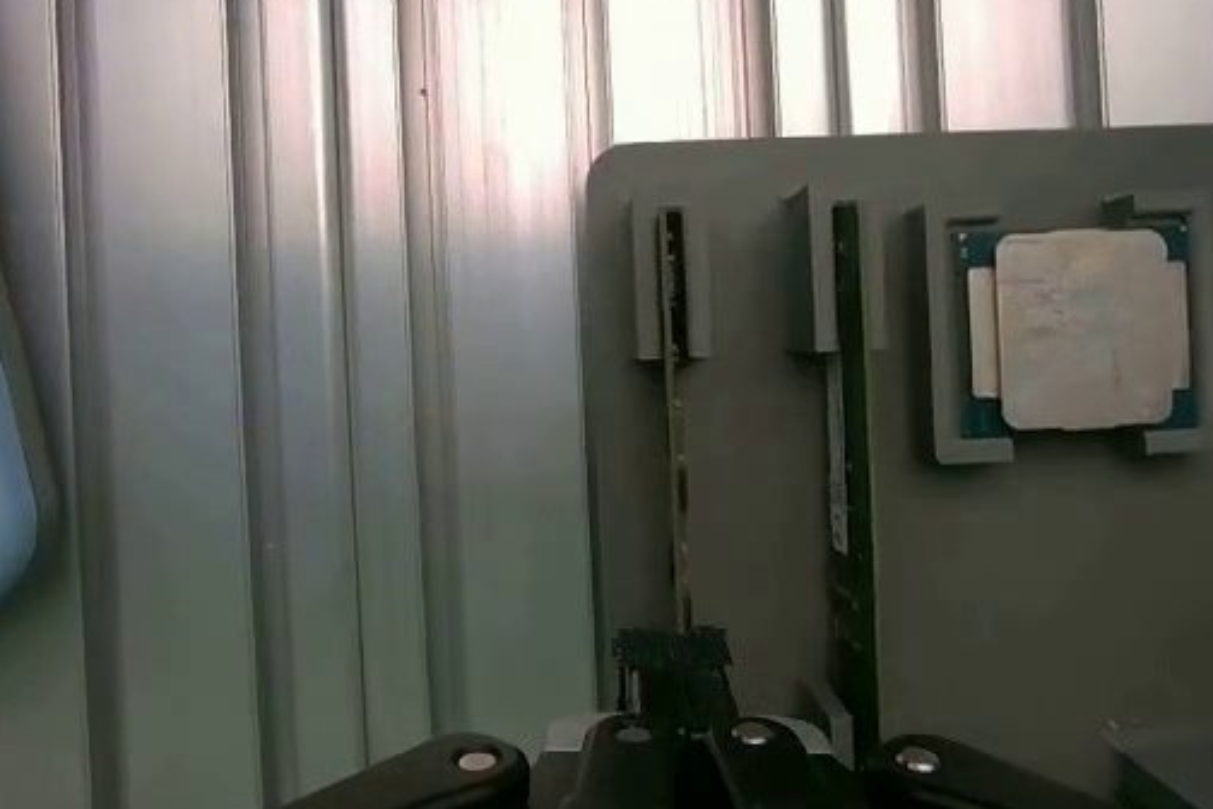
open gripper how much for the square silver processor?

1.7 in

